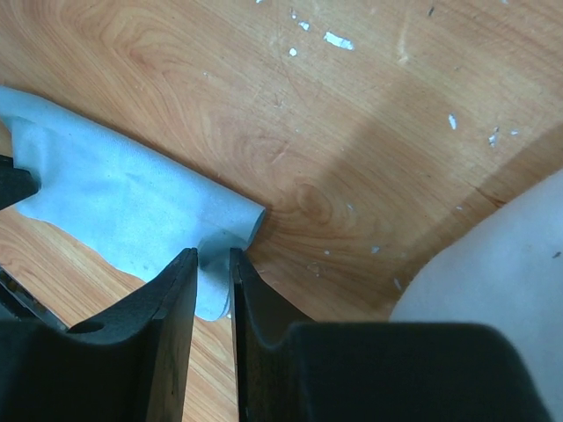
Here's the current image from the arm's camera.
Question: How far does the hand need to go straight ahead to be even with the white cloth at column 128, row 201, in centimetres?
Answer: 2.6 centimetres

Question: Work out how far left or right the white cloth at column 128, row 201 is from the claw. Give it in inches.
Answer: left 1.4 inches

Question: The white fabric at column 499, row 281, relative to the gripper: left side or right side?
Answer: right

